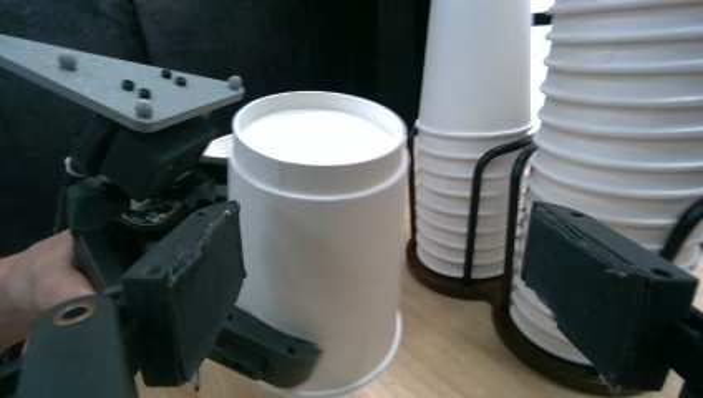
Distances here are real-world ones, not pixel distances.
- the point at 148,45 ↔ the point at 395,63 distance: 835 mm
- nearer item, the point at 305,87 vs the point at 614,201: The point at 614,201
- depth of the point at 148,45: 1014 mm
- the point at 395,63 camera range: 1382 mm
- farther item, the point at 448,151 vs the point at 602,344: The point at 448,151
- the point at 534,377 observed depth: 227 mm
- distance from the point at 602,344 to the point at 448,151: 200 mm
